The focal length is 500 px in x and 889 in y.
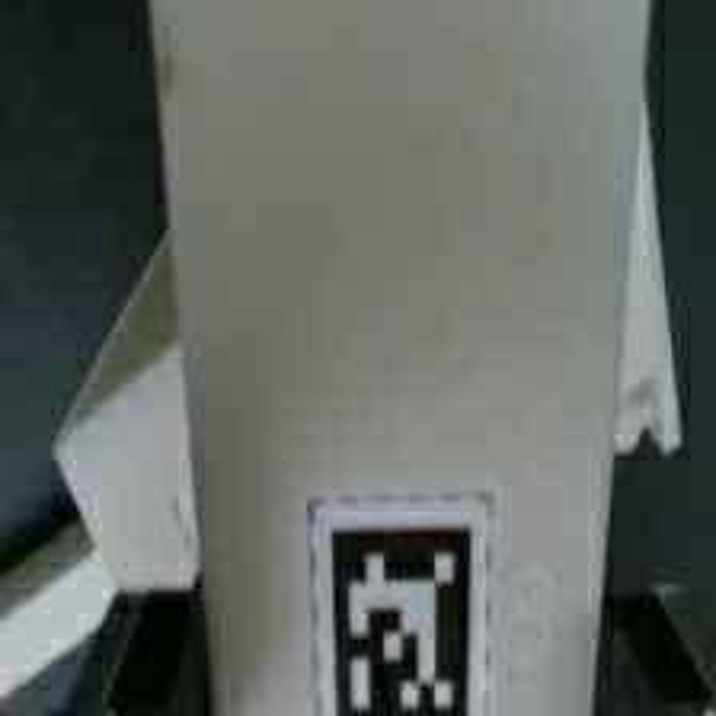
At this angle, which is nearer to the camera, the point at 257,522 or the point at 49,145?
the point at 257,522

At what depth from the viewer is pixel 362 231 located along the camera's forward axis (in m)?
0.059

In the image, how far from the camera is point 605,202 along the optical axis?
59 mm

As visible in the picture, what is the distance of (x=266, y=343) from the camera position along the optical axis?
61 millimetres

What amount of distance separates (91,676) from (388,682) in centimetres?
4.0

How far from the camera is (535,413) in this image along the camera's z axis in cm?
6.3

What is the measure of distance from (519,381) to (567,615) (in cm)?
2.1

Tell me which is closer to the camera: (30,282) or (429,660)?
(429,660)

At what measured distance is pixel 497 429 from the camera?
63mm

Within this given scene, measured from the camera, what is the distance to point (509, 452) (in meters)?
0.064

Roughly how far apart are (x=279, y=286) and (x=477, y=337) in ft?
0.079

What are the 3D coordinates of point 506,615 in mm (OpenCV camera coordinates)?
(19, 20, 68)

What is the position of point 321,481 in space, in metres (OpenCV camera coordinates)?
(-0.005, 0.009, 0.064)

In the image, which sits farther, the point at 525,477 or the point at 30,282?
the point at 30,282

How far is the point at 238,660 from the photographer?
6.9cm

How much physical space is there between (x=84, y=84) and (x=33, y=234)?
44 millimetres

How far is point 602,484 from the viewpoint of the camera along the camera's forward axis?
6.5 centimetres

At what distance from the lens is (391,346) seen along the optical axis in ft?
0.200

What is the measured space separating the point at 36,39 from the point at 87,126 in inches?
1.03

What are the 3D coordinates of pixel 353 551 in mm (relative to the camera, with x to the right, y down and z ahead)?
(-1, 15, 66)
